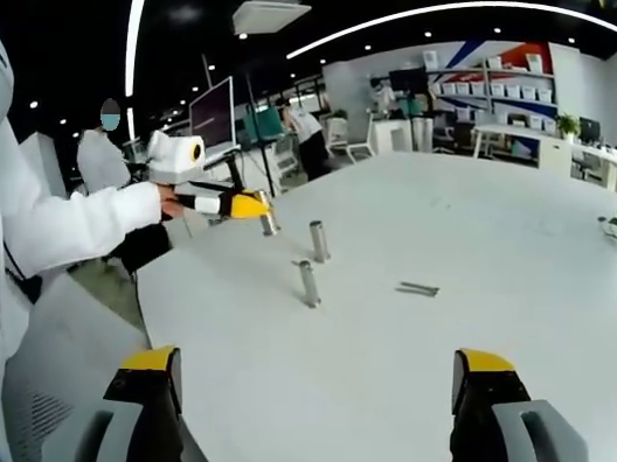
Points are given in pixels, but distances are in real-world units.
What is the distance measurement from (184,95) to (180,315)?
16.497 feet

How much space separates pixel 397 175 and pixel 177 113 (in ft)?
15.924

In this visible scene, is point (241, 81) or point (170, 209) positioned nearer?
point (170, 209)

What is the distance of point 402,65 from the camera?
4.152 metres

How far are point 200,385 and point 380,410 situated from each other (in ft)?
0.607

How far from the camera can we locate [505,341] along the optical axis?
0.177 m

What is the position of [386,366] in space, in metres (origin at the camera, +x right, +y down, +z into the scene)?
(0.074, 0.128, 0.201)

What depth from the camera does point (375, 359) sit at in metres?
0.212

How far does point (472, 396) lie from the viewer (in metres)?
0.061

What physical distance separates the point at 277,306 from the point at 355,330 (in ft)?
0.365

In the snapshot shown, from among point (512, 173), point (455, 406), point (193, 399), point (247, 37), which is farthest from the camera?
point (247, 37)

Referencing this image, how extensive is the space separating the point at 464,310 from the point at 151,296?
0.499 metres

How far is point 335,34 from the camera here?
12.147 feet

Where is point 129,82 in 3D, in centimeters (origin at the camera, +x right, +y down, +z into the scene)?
(-294.9, -254.7, 274.5)

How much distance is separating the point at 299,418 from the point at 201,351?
0.152 metres

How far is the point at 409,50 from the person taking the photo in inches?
154.04

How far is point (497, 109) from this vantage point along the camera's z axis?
3306 mm

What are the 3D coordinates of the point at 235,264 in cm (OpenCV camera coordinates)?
(-13.3, 6.0, 43.6)

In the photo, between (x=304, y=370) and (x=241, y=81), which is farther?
(x=241, y=81)

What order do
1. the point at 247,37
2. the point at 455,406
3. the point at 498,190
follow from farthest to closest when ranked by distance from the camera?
the point at 247,37
the point at 498,190
the point at 455,406

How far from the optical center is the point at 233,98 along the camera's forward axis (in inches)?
27.05

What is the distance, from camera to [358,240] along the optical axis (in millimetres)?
428
